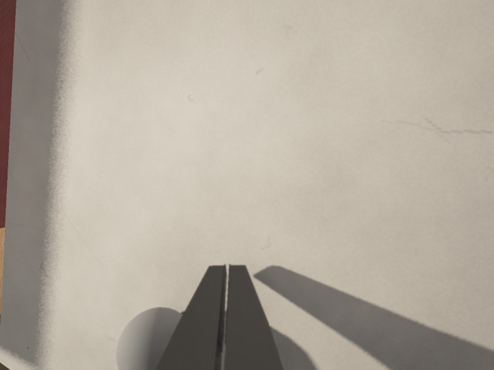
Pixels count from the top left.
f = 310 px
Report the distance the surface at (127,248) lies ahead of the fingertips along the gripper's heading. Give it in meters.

About 0.023m.

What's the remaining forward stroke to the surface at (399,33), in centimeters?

About 2.9cm.

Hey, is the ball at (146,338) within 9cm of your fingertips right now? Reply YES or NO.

YES.

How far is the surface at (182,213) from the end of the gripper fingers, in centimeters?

About 3.1cm.

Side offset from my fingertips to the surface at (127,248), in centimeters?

4.8cm to the left.

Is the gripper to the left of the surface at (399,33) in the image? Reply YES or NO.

YES.

